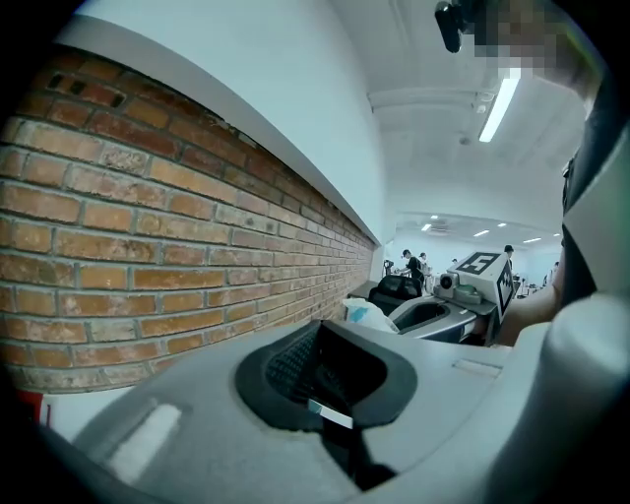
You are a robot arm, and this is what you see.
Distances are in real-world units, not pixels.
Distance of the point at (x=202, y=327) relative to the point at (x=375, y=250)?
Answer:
About 2820 millimeters.
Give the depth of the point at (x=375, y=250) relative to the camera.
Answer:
About 2741 millimeters.
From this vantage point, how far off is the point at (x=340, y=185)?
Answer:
About 681 millimeters.
